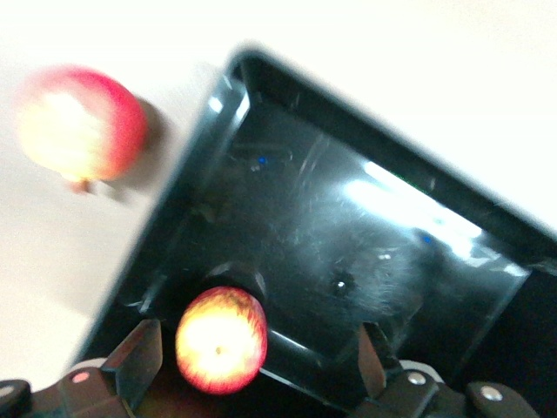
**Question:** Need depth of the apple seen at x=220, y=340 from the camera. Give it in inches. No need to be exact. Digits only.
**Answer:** 9

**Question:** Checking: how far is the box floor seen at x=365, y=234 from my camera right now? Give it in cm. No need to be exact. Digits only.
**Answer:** 30

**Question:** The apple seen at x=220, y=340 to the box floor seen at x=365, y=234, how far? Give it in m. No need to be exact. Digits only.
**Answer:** 0.15

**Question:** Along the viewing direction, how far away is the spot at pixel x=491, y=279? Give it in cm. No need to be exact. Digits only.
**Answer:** 31

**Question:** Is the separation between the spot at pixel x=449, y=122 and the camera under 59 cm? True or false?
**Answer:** True

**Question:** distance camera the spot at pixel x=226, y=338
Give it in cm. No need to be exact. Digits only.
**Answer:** 24

